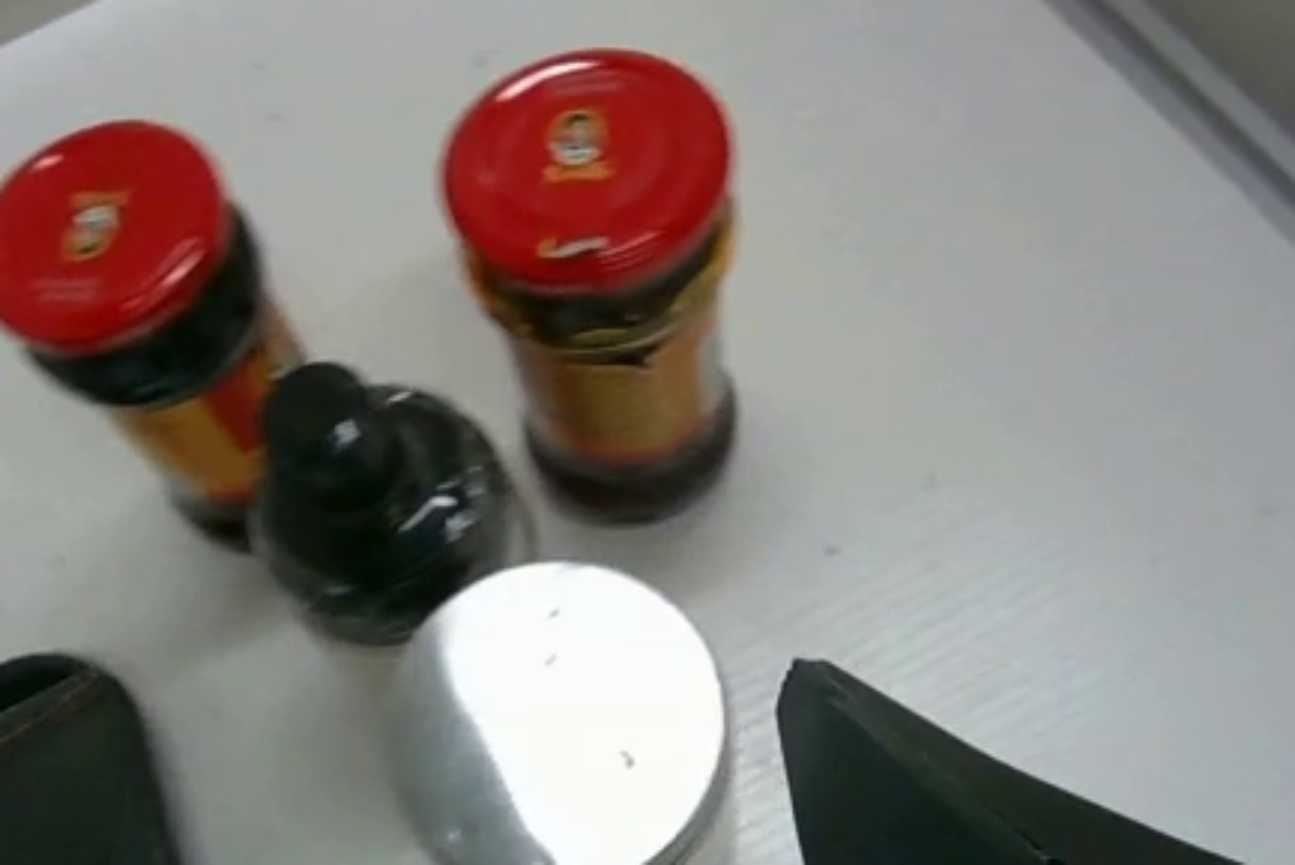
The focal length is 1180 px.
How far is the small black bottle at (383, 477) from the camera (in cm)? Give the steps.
Actual size ≈ 5.3 cm
Opposite edges: (271, 564), (465, 415)
Size in the image = √((465 - 271)² + (564 - 415)²) = 245 px
Distance = focal length · actual size / size in the image = 1180 · 5.3 / 245 = 25.5 cm
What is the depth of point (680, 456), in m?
0.335
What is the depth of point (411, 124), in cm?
46.1
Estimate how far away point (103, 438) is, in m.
0.425
